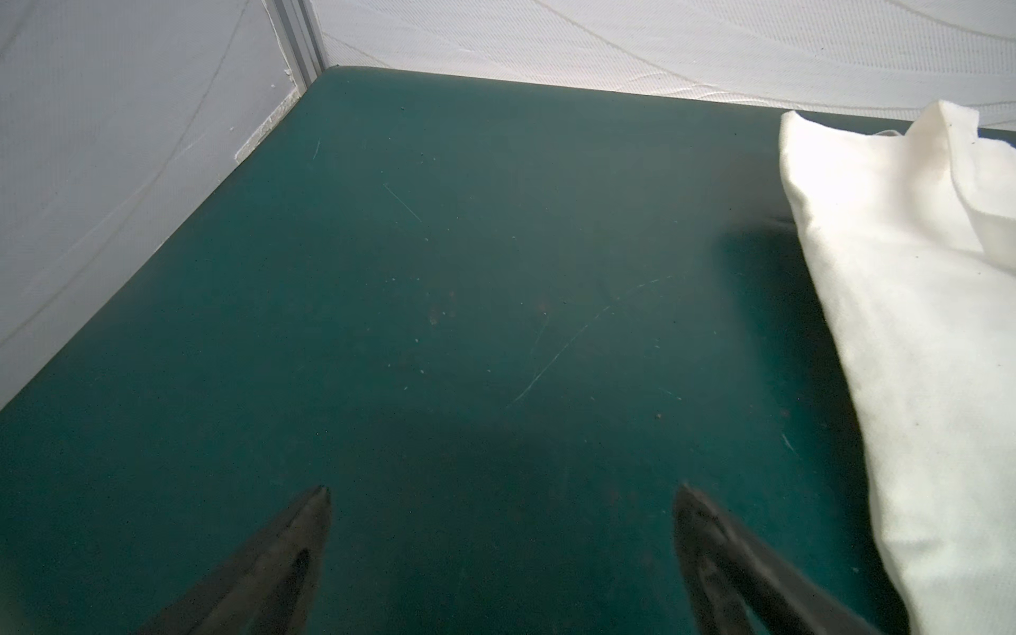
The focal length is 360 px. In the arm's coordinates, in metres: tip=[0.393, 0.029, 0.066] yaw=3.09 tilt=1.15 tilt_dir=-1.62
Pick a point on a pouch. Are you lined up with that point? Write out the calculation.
Pouch: at (906, 329)
Where the gripper would land, going straight down: (504, 542)
Gap right in the picture ≈ 0.173 m
Gap up in the picture ≈ 0.068 m
Picture right, in the arm's axes = (cos(yaw), sin(yaw)) = (cos(3.09), sin(3.09)) = (-0.999, 0.052)
Picture up, in the arm's axes = (-sin(yaw), cos(yaw)) = (-0.052, -0.999)
Move = gap right · picture right + gap up · picture up = 0.173 · (-0.999, 0.052) + 0.068 · (-0.052, -0.999) = (-0.176, -0.059) m
Goal = tip + move = (0.393, 0.029) + (-0.176, -0.059) = (0.217, -0.030) m
Length of the move = √((-0.176)² + (-0.059)²) = 0.186 m
Lined up (within 0.02 m)? 0.186 ≥ 0.02, so no
